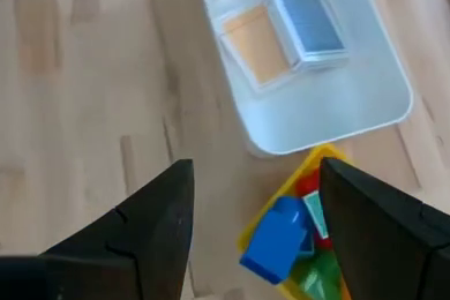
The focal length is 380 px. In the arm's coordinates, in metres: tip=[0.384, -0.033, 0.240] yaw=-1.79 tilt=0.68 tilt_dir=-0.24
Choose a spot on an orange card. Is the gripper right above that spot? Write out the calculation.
Orange card: at (248, 47)
Spot straight below the gripper: (236, 221)
Error right in the picture ≈ 0.012 m
Error up in the picture ≈ 0.162 m
Picture right, in the arm's axes = (cos(yaw), sin(yaw)) = (cos(-1.79), sin(-1.79)) = (-0.217, -0.976)
Picture up, in the arm's axes = (-sin(yaw), cos(yaw)) = (0.976, -0.217)
Move = error right × picture right + error up × picture up = 0.012 × (-0.217, -0.976) + 0.162 × (0.976, -0.217) = (0.156, -0.047) m
Target = tip + move = (0.384, -0.033) + (0.156, -0.047) = (0.540, -0.080) m
Distance to move = √(0.156² + (-0.047)²) = 0.163 m
Lined up (within 0.02 m)? 0.163 ≥ 0.02, so no
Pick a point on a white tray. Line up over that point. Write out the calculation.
White tray: at (369, 96)
Spot straight below the gripper: (236, 221)
Error right in the picture ≈ 0.126 m
Error up in the picture ≈ 0.113 m
Picture right, in the arm's axes = (cos(yaw), sin(yaw)) = (cos(-1.79), sin(-1.79)) = (-0.217, -0.976)
Picture up, in the arm's axes = (-sin(yaw), cos(yaw)) = (0.976, -0.217)
Move = error right × picture right + error up × picture up = 0.126 × (-0.217, -0.976) + 0.113 × (0.976, -0.217) = (0.083, -0.147) m
Target = tip + move = (0.384, -0.033) + (0.083, -0.147) = (0.467, -0.180) m
Distance to move = √(0.083² + (-0.147)²) = 0.169 m
Lined up to begin with (within 0.02 m)? 0.169 ≥ 0.02, so no
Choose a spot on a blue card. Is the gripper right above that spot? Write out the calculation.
Blue card: at (306, 20)
Spot straight below the gripper: (236, 221)
Error right in the picture ≈ 0.067 m
Error up in the picture ≈ 0.184 m
Picture right, in the arm's axes = (cos(yaw), sin(yaw)) = (cos(-1.79), sin(-1.79)) = (-0.217, -0.976)
Picture up, in the arm's axes = (-sin(yaw), cos(yaw)) = (0.976, -0.217)
Move = error right × picture right + error up × picture up = 0.067 × (-0.217, -0.976) + 0.184 × (0.976, -0.217) = (0.165, -0.105) m
Target = tip + move = (0.384, -0.033) + (0.165, -0.105) = (0.549, -0.138) m
Distance to move = √(0.165² + (-0.105)²) = 0.196 m
Lined up (within 0.02 m)? 0.196 ≥ 0.02, so no
